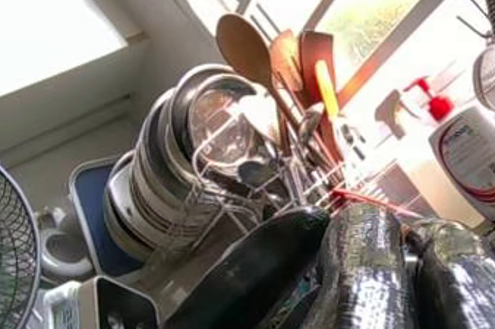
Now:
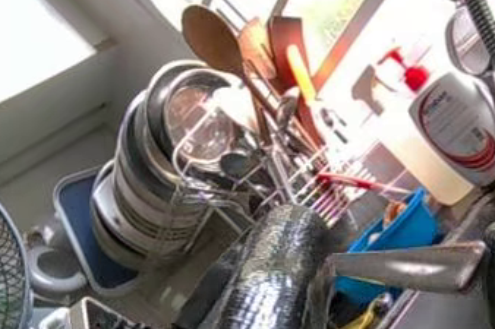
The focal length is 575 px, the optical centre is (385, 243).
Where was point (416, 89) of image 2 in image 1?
[439, 119]
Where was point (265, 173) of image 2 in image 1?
[282, 183]
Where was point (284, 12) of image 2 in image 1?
[317, 28]
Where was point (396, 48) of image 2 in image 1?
[423, 77]
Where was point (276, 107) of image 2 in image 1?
[299, 120]
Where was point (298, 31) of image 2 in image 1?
[328, 47]
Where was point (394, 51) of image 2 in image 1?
[421, 80]
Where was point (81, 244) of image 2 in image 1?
[91, 231]
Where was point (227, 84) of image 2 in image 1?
[253, 91]
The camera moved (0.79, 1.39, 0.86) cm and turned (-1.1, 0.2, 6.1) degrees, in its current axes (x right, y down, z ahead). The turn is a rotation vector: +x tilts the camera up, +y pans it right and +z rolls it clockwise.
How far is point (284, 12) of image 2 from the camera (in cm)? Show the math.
Same point in image 1: (317, 28)
Lens distortion: small
With the camera's turn undone = (317, 28) rotated by (1.1, -0.2, -6.1) degrees = (291, 24)
Shift in y = 24 - 12 = 12 px
Pixels from centre = 24 - 243 = -219 px
Depth = (focal length * move down - pixels from centre * move ahead) / shift = (575 * 1.39 - (-219) * 0.86) / 12 = (799.25 - (-188.34)) / 12 = 987.59 / 12 = 82.3 cm
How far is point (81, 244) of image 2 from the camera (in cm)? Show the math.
Same point in image 1: (91, 231)
Lens distortion: small
With the camera's turn undone = (91, 231) rotated by (1.1, -0.2, -6.1) degrees = (88, 251)
Shift in x = 88 - 81 = 7 px, too small to triangulate
Depth ≈ 103.9 cm
